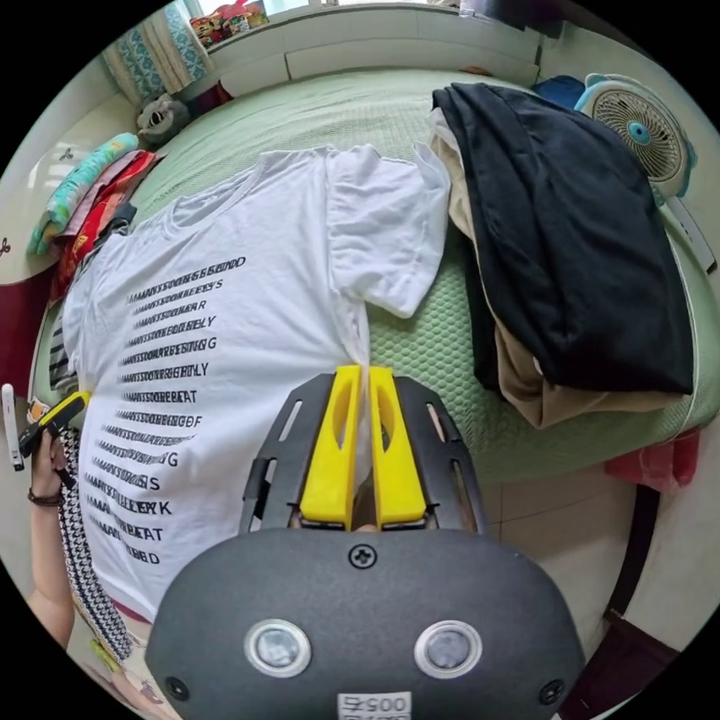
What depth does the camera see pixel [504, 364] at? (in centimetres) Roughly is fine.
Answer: Pixel [504, 364] sits about 13 cm away.
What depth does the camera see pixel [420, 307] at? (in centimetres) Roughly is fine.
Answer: Pixel [420, 307] sits about 20 cm away.
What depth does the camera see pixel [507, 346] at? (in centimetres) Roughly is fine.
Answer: Pixel [507, 346] sits about 13 cm away.
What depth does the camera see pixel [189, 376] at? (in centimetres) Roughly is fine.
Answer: Pixel [189, 376] sits about 22 cm away.
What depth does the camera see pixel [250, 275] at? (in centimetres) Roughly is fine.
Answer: Pixel [250, 275] sits about 25 cm away.
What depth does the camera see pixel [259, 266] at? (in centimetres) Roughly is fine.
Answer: Pixel [259, 266] sits about 25 cm away.
